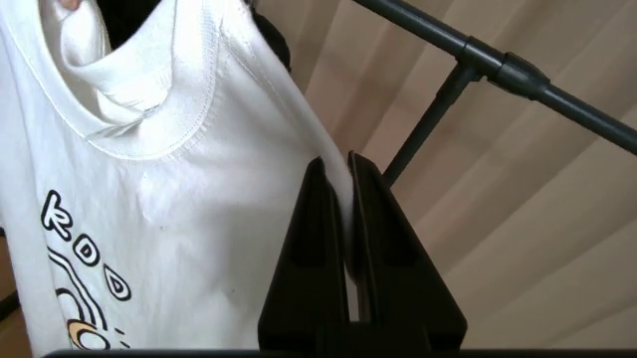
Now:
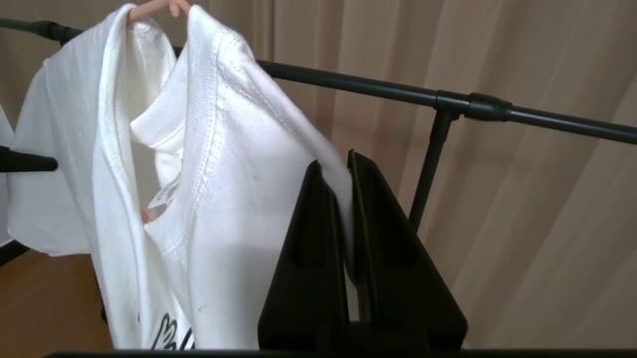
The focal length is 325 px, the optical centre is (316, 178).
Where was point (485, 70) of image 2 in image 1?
[508, 37]
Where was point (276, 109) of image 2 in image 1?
moved
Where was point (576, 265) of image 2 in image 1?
[507, 261]
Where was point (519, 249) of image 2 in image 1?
[462, 234]
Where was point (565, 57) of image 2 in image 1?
[598, 49]
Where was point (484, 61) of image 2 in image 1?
[512, 26]
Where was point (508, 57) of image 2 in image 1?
[539, 30]
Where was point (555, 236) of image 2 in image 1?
[500, 231]
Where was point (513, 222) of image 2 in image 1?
[467, 208]
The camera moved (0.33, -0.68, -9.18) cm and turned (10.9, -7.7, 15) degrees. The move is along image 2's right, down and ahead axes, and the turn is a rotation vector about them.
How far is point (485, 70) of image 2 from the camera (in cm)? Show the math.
Match in image 1: (508, 37)
Lens distortion: small
With the camera's turn undone = (508, 37) rotated by (-10.9, 7.7, -15) degrees = (517, 47)
Shift in x = 517 − 485 = 32 px
Pixels from centre = 517 − 316 = 201 px
Depth = (focal length × move right − pixels from centre × move ahead) ÷ shift = (325 × 0.33 − 201 × (-9.18)) ÷ 32 = (107.25 − (-1845.18)) ÷ 32 = 1952.43 ÷ 32 = 61.0 cm
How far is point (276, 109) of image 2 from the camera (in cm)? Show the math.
Match in image 1: it moved, so can't triangulate
Depth by eye ≈ 12.9 cm
